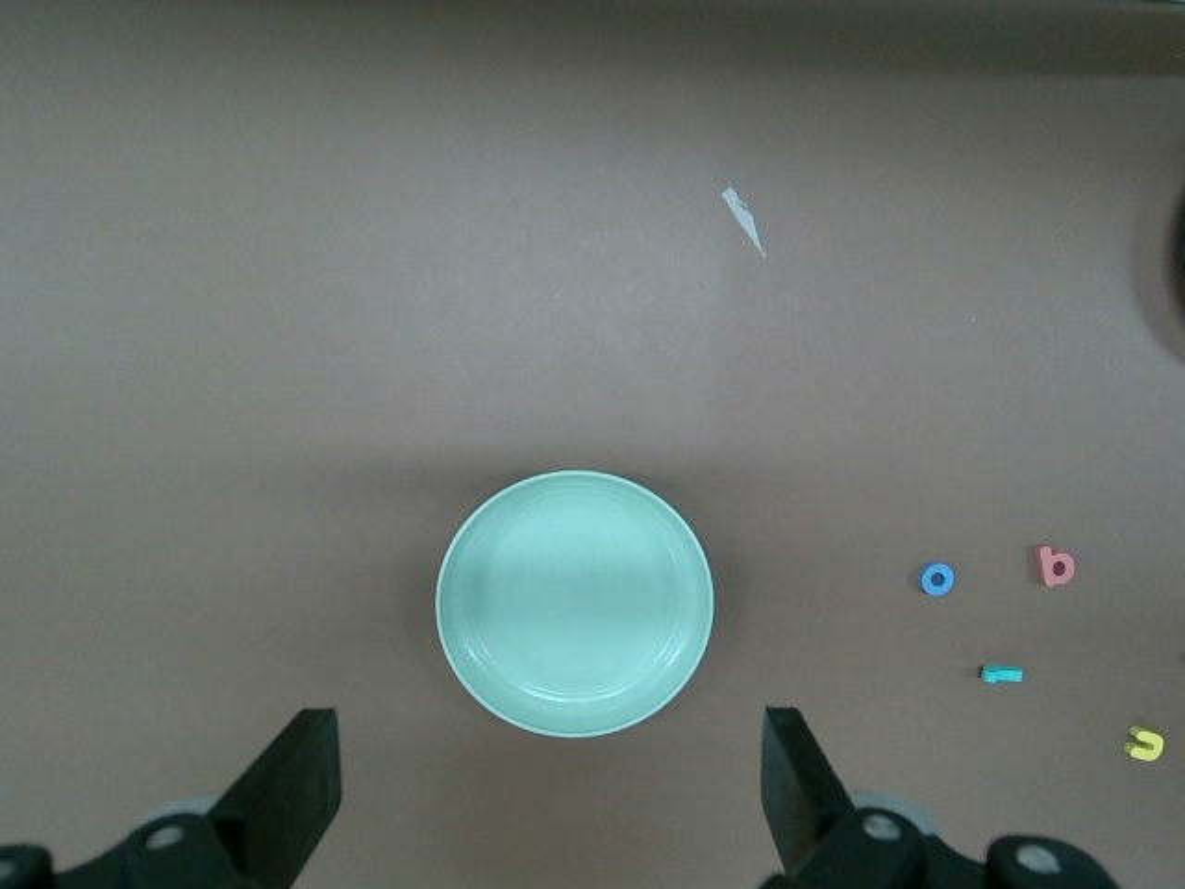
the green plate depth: 53.6 centimetres
